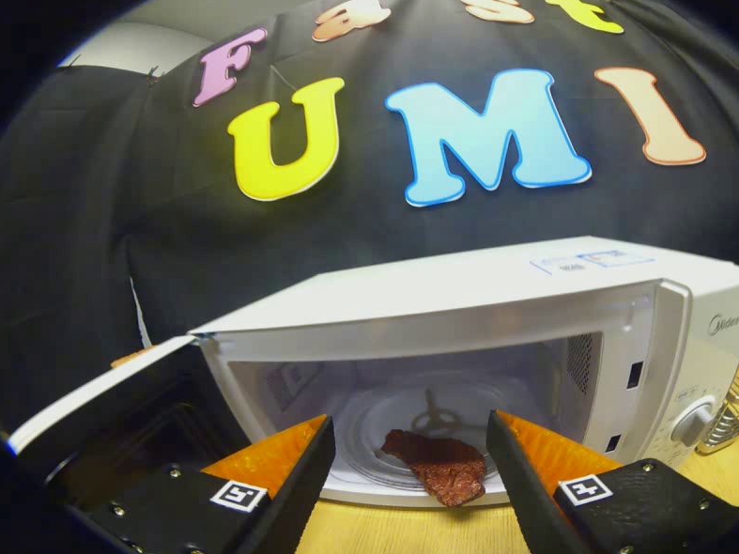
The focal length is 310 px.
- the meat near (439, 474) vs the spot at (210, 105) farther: the spot at (210, 105)
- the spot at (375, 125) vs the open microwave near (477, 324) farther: the spot at (375, 125)
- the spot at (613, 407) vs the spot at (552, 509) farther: the spot at (613, 407)
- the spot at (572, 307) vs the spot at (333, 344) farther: the spot at (333, 344)
